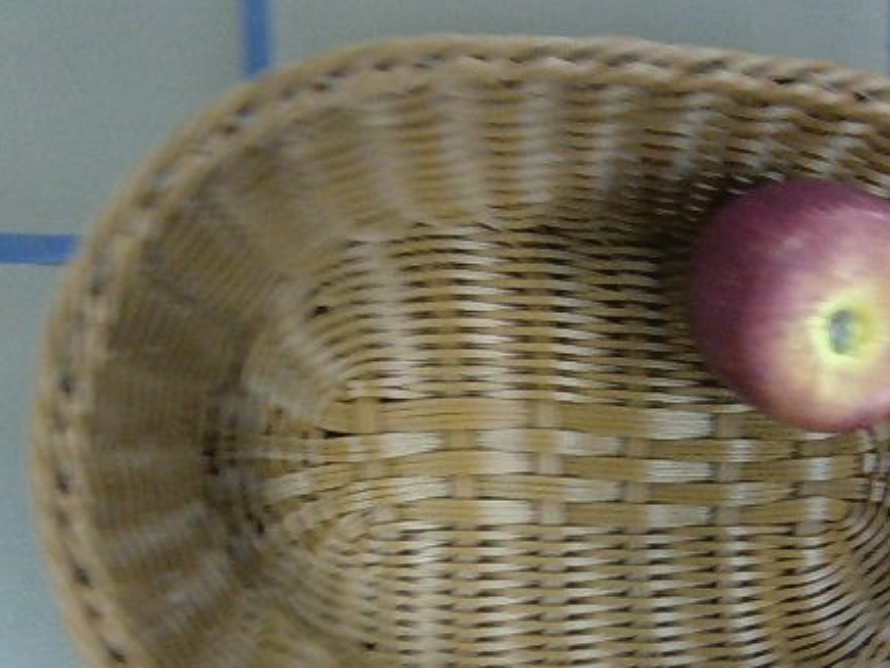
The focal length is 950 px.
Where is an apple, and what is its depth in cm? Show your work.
Position in the image: (821, 291)
Opposite edges: (778, 420), (856, 187)
Apparent size = sqrt((856 - 778)^2 + (420 - 187)^2) = 246 px
True size ≈ 7.2 cm
Distance from the camera = focal length * true size / apparent size = 950 * 7.2 / 246 = 27.8 cm
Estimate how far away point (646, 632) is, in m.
0.348
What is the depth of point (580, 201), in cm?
32.9
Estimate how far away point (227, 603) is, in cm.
31.7
